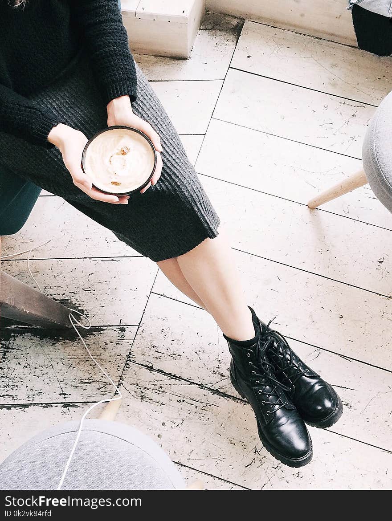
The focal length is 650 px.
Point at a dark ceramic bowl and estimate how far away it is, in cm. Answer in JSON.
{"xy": [127, 128], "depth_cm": 111.1}
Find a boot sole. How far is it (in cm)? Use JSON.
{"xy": [269, 447], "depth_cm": 144.7}
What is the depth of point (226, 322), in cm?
138.9
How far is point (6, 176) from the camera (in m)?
1.30
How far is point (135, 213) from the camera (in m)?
1.25
